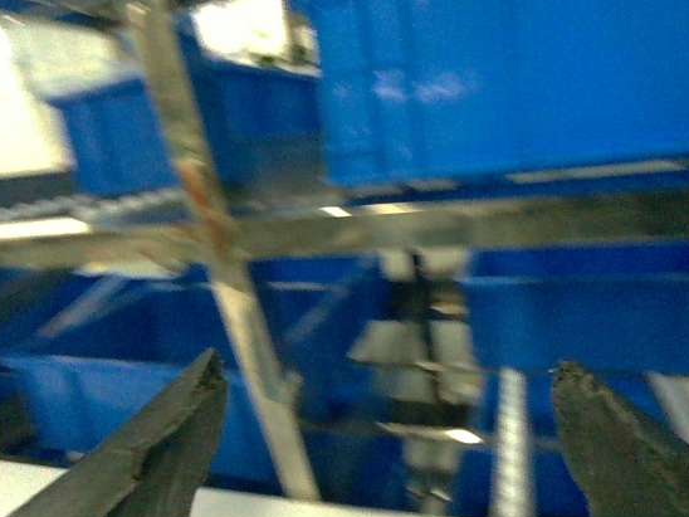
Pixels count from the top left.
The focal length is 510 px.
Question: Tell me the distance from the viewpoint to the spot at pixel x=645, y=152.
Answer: 31.9 centimeters

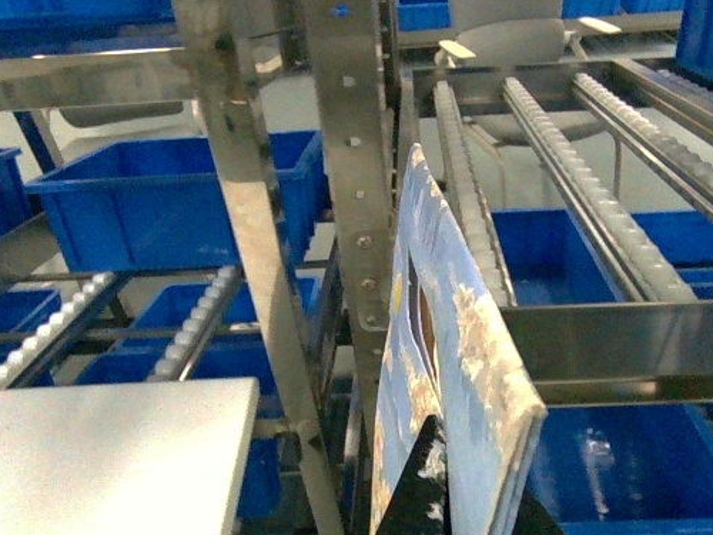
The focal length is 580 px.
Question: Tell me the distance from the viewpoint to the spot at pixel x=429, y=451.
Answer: 8.1 centimeters

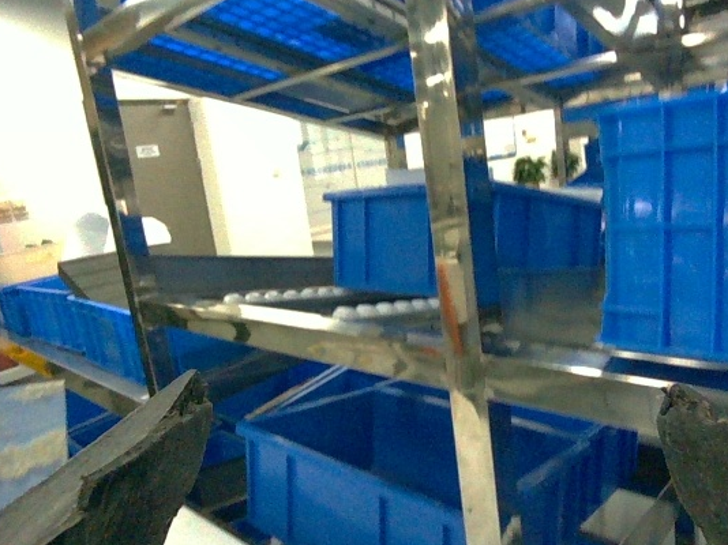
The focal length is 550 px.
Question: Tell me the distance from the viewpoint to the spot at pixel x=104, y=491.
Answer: 7.0 centimeters

